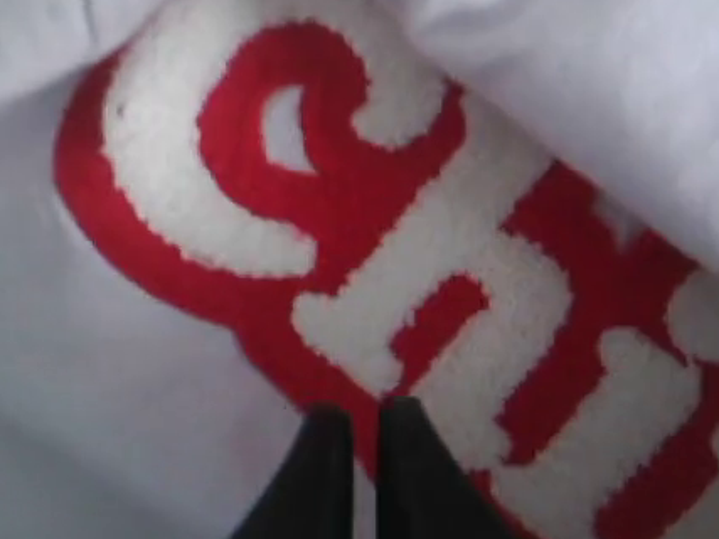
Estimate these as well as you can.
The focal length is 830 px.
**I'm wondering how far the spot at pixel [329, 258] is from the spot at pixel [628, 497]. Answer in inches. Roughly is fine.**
3 in.

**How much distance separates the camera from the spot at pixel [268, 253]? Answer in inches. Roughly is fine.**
7 in.

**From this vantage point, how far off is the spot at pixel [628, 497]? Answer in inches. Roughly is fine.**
6 in.

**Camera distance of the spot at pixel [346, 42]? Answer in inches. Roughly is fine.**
7 in.

